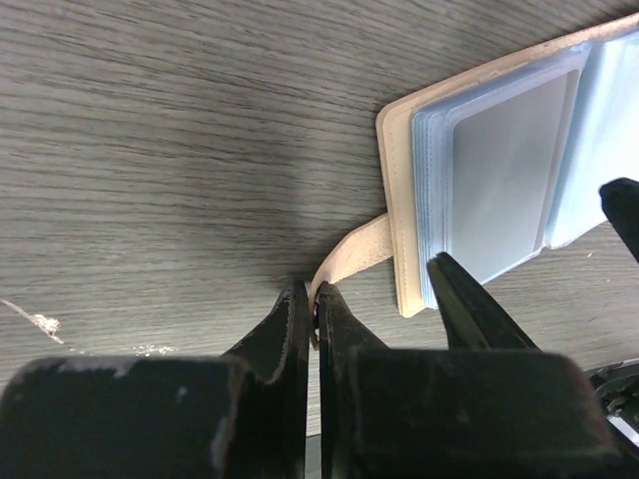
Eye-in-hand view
Q: Please report the distance between the lens and the spot at 296,226.
(a) 28.7 cm (b) 6.3 cm (c) 13.5 cm (d) 61.2 cm
A: c
Q: in the picture how much farther away the spot at 625,315 is than the spot at 135,89
(a) 21.9 cm (b) 35.7 cm
A: a
Q: Depth to the spot at 69,63, please.
(a) 3.7 cm (b) 13.0 cm (c) 5.6 cm (d) 8.6 cm
A: d
Q: Estimate the true distance between the spot at 625,315 and the spot at 135,89.
(a) 37.6 cm (b) 82.4 cm
A: a
Q: Depth of the spot at 118,46 from the viewer?
(a) 8.8 cm (b) 3.4 cm (c) 5.5 cm (d) 14.0 cm
A: a
Q: Find the distance between the spot at 378,294 and the camera.
(a) 17.4 cm (b) 55.9 cm (c) 9.7 cm (d) 31.2 cm
A: a
